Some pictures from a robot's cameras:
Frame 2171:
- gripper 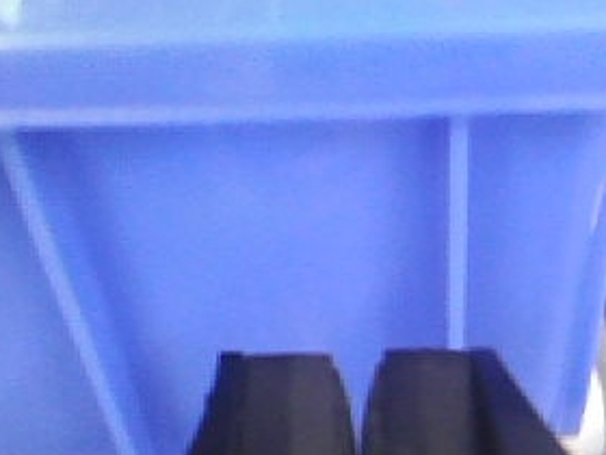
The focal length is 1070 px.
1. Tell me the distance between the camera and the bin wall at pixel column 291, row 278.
It's roughly 19.1 centimetres from the lens.
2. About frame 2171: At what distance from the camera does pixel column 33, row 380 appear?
Around 21.5 centimetres.
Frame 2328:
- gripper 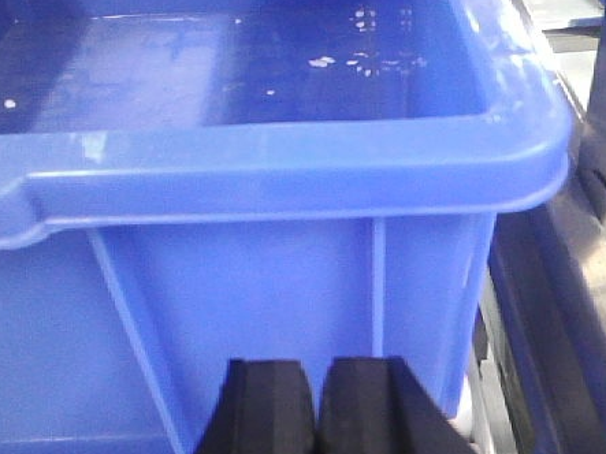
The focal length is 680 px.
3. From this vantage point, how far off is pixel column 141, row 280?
That's 17.9 centimetres.
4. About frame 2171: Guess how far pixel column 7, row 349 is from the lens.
Its depth is about 20.7 centimetres.
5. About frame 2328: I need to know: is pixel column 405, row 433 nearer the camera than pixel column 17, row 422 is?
yes
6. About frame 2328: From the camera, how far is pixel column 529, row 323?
32.9 centimetres, roughly.
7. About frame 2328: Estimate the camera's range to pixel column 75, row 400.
21.8 centimetres or so.
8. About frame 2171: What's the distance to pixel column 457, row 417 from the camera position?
The depth is 10.2 centimetres.
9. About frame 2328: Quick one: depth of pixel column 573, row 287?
Roughly 30.8 centimetres from the viewpoint.
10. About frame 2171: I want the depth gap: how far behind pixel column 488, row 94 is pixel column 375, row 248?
It's 3.8 centimetres farther away.
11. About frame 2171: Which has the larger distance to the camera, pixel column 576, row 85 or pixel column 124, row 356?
The farther one is pixel column 124, row 356.
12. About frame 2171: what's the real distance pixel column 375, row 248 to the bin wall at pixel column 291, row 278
That's roughly 1.7 centimetres.
